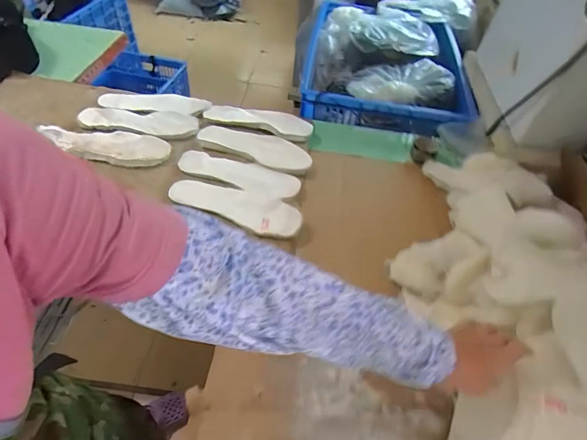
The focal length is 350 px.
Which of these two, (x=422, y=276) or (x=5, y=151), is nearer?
(x=5, y=151)

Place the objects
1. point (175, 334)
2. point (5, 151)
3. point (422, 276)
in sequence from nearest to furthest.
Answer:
point (5, 151) → point (175, 334) → point (422, 276)

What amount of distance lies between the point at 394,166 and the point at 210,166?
0.420 m

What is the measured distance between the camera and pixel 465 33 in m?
1.265

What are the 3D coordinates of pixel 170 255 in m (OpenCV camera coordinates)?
(-0.086, 0.025, 0.243)

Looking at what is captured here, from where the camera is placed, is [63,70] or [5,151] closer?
[5,151]

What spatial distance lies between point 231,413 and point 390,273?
13.62 inches

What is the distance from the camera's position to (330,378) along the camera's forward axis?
0.500m

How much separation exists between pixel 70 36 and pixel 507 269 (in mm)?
1400

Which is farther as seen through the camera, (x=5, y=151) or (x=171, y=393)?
(x=171, y=393)

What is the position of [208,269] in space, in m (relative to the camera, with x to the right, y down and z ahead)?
(-0.064, 0.037, 0.261)

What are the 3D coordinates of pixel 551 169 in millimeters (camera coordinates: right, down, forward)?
(577, -114, 773)

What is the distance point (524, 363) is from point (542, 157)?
55.3 cm

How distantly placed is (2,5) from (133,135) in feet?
1.602

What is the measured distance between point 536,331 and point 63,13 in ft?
7.175

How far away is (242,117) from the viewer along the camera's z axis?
879 mm

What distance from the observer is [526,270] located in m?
0.523

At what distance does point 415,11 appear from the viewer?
1.308 m

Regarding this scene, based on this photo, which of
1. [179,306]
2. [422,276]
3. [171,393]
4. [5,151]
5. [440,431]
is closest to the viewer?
[5,151]

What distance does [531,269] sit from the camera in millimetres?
525

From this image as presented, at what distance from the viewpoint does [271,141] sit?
32.00 inches

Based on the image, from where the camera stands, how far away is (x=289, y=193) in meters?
0.718

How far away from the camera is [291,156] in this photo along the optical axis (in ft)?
2.592
